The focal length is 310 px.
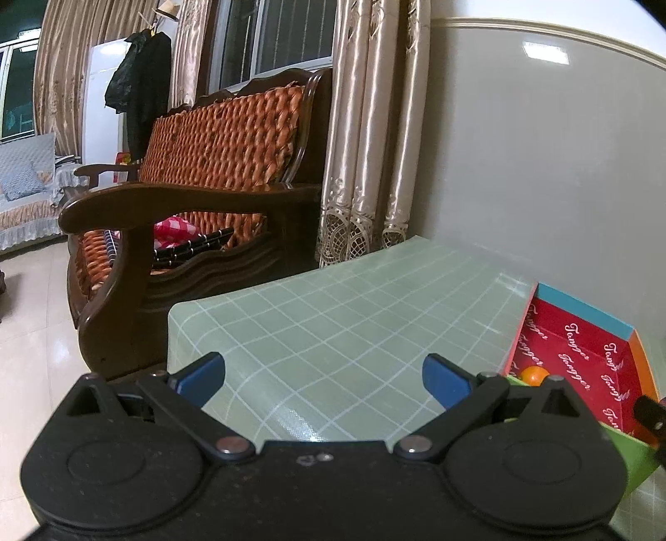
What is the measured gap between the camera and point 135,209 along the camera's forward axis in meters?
0.441

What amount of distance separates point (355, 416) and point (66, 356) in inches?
54.70

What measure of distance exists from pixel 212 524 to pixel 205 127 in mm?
1291

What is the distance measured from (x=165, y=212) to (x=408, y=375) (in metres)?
0.469

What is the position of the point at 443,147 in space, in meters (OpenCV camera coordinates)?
(0.258, -0.300, 0.611)

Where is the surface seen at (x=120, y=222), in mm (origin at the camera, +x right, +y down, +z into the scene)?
(-345, -99, 430)

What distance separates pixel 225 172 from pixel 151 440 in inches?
37.81

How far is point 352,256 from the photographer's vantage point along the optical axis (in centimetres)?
66.2

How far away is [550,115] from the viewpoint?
42.1 centimetres

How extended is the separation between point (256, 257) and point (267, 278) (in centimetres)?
5.7

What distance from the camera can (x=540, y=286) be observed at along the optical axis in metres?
0.330

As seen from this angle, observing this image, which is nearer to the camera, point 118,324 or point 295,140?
point 118,324

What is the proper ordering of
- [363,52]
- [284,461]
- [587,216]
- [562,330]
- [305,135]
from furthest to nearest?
[305,135], [363,52], [587,216], [562,330], [284,461]

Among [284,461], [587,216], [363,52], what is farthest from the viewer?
[363,52]

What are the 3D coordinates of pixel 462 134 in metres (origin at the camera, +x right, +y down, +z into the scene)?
(0.293, -0.318, 0.571)

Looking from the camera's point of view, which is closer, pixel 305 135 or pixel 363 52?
pixel 363 52

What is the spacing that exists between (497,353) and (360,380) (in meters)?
0.160

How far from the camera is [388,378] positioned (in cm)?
24.8

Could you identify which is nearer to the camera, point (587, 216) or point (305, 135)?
point (587, 216)

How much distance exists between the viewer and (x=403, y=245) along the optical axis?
591mm

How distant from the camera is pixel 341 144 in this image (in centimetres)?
62.6

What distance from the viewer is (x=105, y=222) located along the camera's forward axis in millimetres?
406

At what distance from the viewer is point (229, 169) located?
88.0cm
